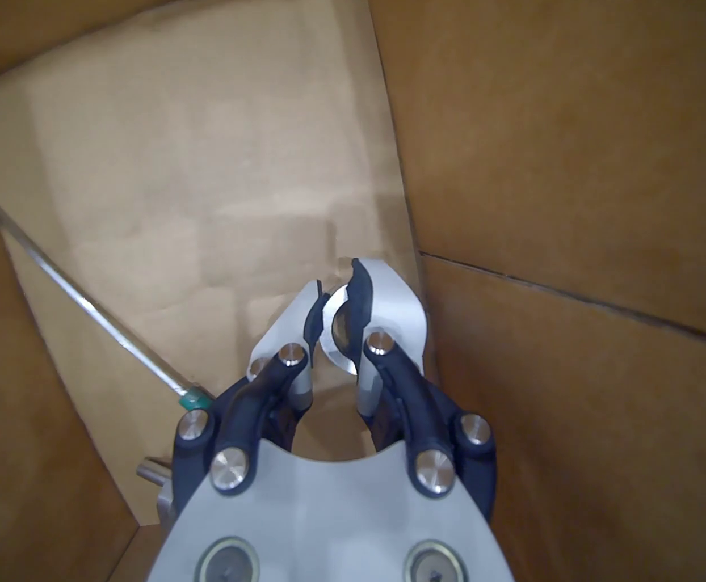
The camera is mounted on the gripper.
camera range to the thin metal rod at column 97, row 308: 13.4 centimetres
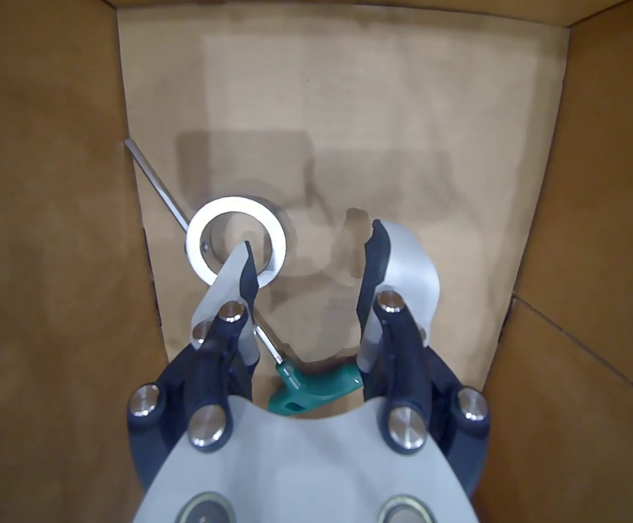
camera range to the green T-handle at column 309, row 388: 16.8 centimetres
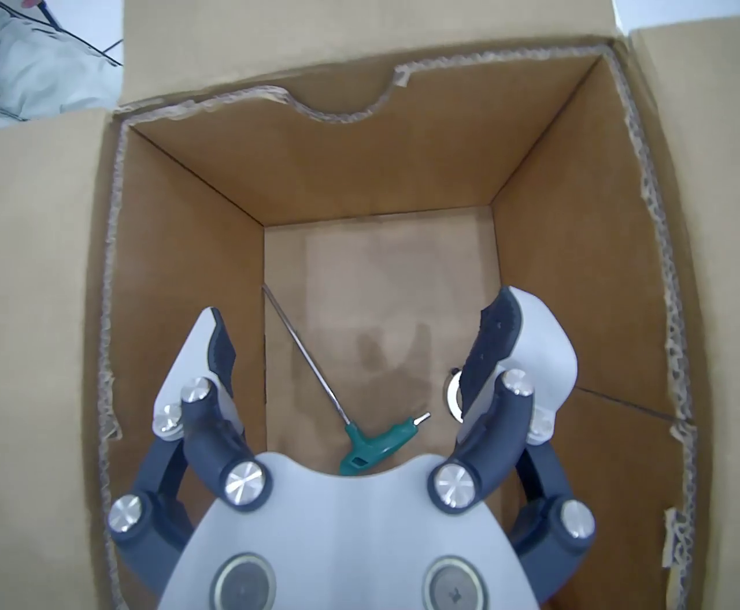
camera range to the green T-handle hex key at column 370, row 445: 22.6 centimetres
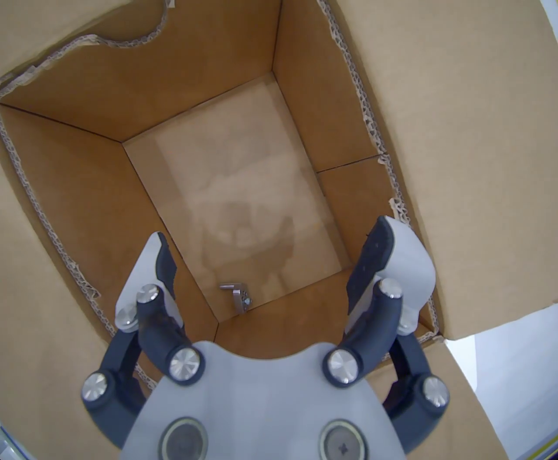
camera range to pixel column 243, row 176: 27.9 centimetres
